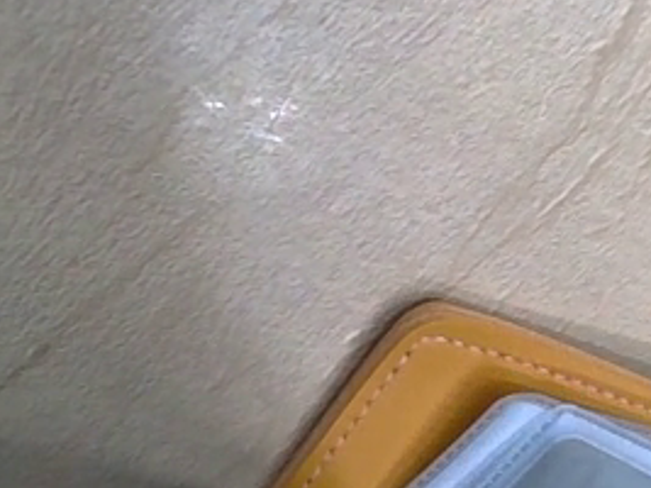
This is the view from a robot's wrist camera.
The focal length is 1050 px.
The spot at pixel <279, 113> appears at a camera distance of 4.1 inches.
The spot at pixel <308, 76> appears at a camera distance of 4.1 inches.
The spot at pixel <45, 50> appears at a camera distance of 3.7 inches.
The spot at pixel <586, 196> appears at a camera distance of 4.9 inches.
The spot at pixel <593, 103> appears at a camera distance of 4.6 inches.
